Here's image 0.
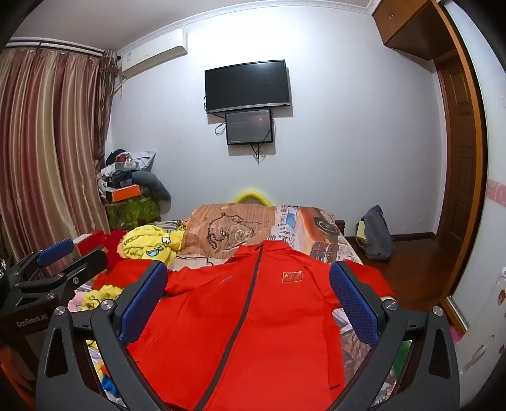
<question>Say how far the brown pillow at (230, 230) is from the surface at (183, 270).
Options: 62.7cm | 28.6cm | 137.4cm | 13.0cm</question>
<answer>28.6cm</answer>
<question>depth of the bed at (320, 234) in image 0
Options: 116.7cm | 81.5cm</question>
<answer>81.5cm</answer>
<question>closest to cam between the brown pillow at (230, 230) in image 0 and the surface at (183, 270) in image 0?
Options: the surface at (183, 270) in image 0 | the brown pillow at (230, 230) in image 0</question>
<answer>the surface at (183, 270) in image 0</answer>
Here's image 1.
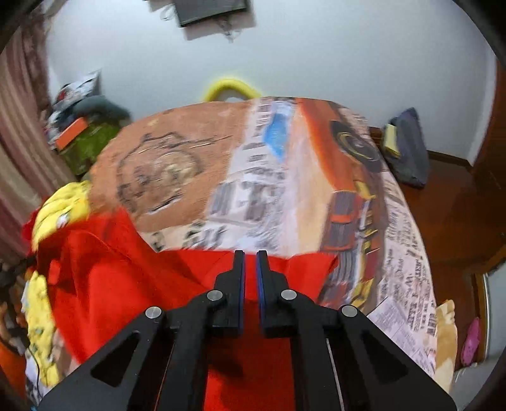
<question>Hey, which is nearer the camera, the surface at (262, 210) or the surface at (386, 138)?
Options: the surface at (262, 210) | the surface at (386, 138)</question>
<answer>the surface at (262, 210)</answer>
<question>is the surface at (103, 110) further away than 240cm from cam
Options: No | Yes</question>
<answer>No</answer>
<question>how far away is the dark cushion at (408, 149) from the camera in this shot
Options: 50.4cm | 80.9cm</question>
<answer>80.9cm</answer>
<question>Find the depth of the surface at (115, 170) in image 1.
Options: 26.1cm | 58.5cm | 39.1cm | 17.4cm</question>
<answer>39.1cm</answer>
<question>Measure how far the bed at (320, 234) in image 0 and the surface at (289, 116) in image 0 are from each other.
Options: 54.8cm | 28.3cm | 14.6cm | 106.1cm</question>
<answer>106.1cm</answer>
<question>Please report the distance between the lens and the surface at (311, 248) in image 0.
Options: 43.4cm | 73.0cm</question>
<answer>73.0cm</answer>
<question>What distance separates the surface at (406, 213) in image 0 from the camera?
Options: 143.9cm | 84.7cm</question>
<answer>143.9cm</answer>
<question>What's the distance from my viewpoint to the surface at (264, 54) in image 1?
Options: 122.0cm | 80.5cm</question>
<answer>80.5cm</answer>
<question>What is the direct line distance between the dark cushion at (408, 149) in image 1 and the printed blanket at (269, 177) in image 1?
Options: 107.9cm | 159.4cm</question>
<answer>107.9cm</answer>
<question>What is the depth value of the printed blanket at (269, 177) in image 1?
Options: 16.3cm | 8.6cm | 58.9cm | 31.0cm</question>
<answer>31.0cm</answer>
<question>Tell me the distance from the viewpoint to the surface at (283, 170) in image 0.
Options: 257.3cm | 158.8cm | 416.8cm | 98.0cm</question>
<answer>158.8cm</answer>
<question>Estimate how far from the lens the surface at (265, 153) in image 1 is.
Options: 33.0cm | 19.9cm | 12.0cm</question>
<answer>33.0cm</answer>
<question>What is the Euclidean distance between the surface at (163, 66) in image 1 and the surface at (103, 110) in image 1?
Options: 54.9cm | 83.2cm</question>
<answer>54.9cm</answer>
